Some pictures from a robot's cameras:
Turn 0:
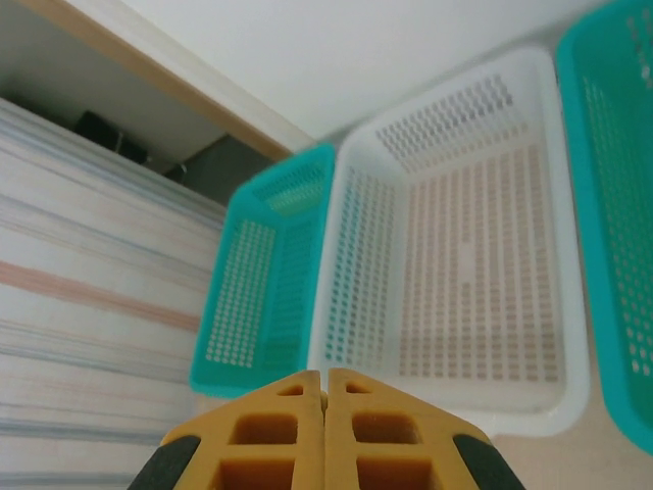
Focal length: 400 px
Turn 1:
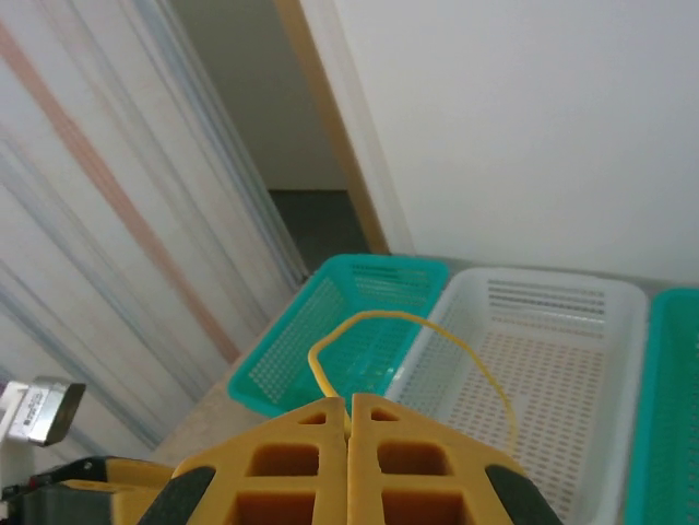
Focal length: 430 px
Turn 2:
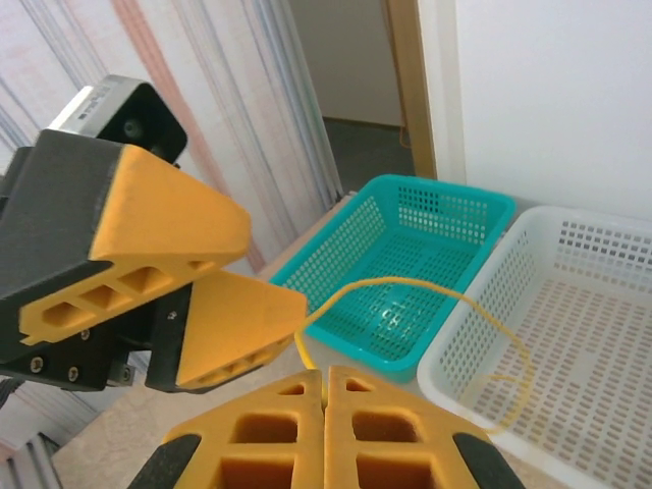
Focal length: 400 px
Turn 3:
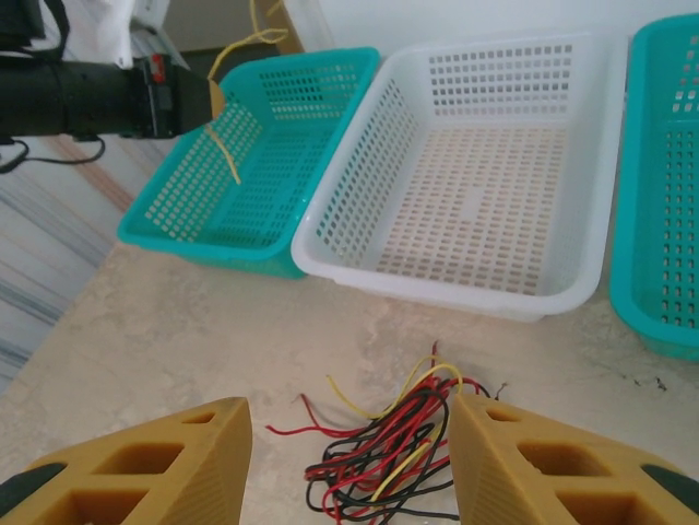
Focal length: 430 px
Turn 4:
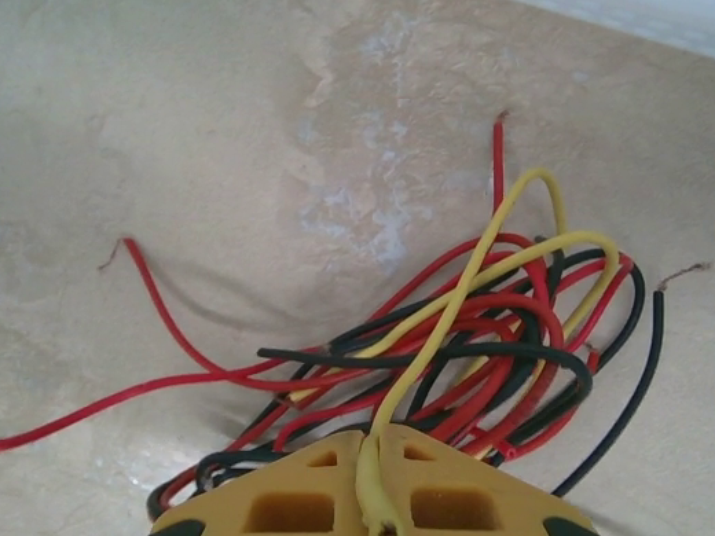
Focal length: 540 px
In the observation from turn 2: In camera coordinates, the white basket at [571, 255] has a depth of 0.577 metres.
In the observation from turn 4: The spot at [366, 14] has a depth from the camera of 0.196 metres.
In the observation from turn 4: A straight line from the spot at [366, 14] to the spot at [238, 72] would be 0.052 metres long.
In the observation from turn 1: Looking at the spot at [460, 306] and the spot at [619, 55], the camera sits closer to the spot at [619, 55].
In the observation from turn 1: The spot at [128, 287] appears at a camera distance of 0.774 metres.
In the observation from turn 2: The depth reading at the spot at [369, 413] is 0.072 metres.
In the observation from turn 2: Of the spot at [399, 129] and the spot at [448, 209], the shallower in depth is the spot at [448, 209].
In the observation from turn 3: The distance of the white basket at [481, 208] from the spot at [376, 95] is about 0.185 metres.
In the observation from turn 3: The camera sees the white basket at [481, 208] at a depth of 0.490 metres.
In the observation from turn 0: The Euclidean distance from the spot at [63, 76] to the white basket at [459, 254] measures 3.354 metres.
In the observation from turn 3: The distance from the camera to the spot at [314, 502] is 0.381 metres.
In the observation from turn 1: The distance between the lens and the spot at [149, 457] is 0.766 metres.
